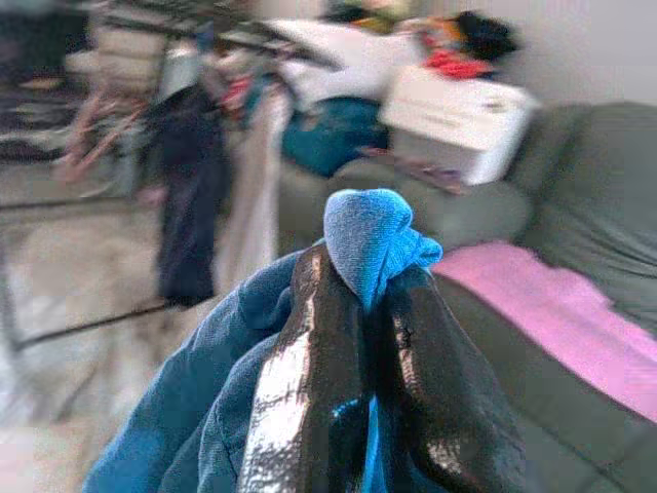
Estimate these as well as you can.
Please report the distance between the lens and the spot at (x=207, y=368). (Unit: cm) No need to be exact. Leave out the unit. 13
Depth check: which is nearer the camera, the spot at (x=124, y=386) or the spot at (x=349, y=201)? spot at (x=349, y=201)
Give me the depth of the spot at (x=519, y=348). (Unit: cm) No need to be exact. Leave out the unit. 89
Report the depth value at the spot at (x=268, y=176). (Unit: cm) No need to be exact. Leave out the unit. 79
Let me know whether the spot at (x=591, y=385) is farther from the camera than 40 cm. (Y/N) Y
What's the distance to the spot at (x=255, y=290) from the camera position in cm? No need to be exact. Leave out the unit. 12
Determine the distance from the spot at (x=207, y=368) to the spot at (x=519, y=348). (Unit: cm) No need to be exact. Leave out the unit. 91
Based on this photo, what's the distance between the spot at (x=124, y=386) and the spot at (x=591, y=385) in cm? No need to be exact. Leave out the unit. 103
